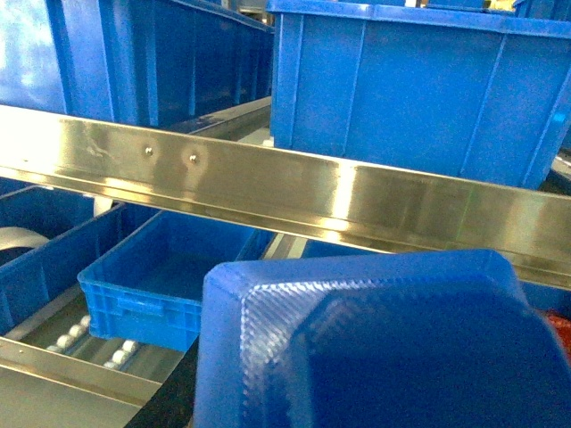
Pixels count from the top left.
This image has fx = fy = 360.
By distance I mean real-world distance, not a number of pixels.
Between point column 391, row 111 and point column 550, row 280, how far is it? 24.4 centimeters or so.
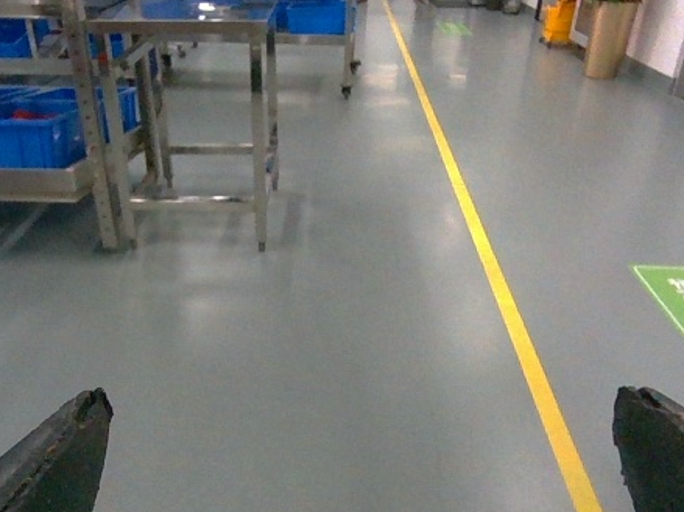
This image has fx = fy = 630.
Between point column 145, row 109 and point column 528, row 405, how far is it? 188.2 centimeters or so.
